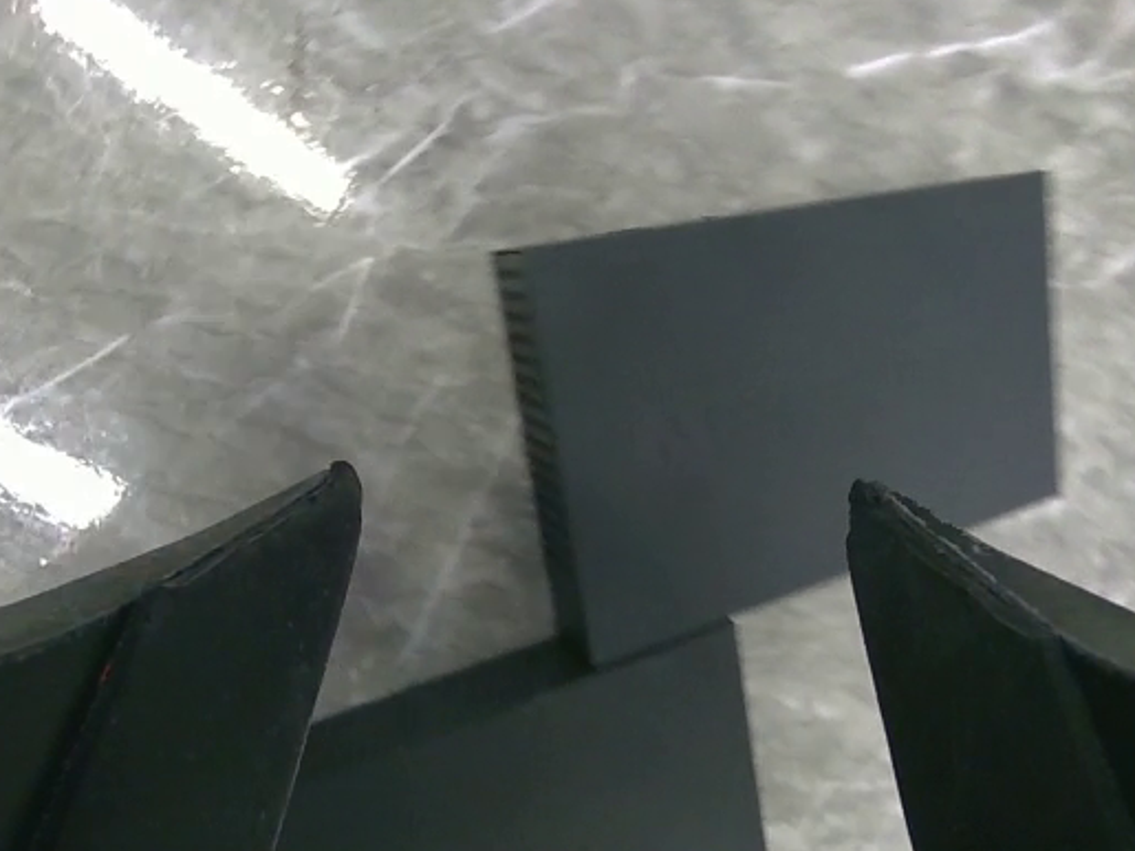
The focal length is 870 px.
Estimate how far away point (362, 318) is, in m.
0.196
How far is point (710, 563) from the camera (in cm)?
21.4
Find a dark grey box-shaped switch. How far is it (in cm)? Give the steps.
Location: (723, 369)
Edges: (767, 212), (830, 575)
Apparent size = sqrt((830 - 767)^2 + (575 - 212)^2) = 368 px
Physical size ≈ 9.7 cm
Depth = focal length * physical size / apparent size = 870 * 9.7 / 368 = 22.9 cm
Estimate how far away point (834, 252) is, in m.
0.218
